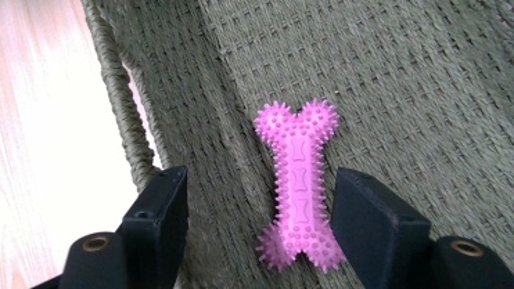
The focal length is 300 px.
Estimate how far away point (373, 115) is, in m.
0.229
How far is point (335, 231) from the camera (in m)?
0.105
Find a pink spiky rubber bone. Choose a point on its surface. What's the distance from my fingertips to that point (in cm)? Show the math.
Where the fingertips would meet: pixel (254, 183), depth ≈ 11.2 cm
Pink spiky rubber bone: pixel (295, 133), depth ≈ 20.9 cm
Forward = object depth - fingertip depth = 20.9 - 11.2 = 9.7 cm
Right of the fingertips ≈ 3.6 cm
Down from the fingertips ≈ -2.9 cm
Distance = sqrt(forward^2 + right^2 + down^2) = sqrt(9.7^2 + 3.6^2 + (-2.9)^2) = 10.7 cm
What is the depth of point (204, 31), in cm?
26.4
